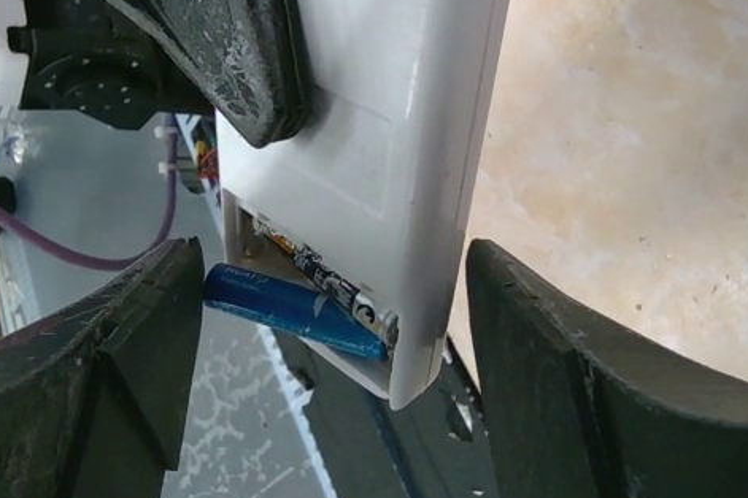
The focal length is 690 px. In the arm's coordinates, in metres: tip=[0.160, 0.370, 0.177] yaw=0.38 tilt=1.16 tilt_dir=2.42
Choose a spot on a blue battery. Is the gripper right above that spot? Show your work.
Blue battery: pixel (267, 300)
Spot straight below the gripper: (331, 253)
Offset right in the picture ≈ -0.004 m
Offset up in the picture ≈ -0.009 m
Picture right, in the arm's axes = (cos(yaw), sin(yaw)) = (cos(0.38), sin(0.38)) = (0.929, 0.371)
Picture up, in the arm's axes = (-sin(yaw), cos(yaw)) = (-0.371, 0.929)
Move = offset right · picture right + offset up · picture up = -0.004 · (0.929, 0.371) + (-0.009) · (-0.371, 0.929) = (0.000, -0.010) m
Goal = tip + move = (0.160, 0.370) + (0.000, -0.010) = (0.160, 0.360) m
Distance to move = √(0.000² + (-0.010)²) = 0.010 m
Lined up (within 0.02 m)? 0.010 < 0.02, so yes
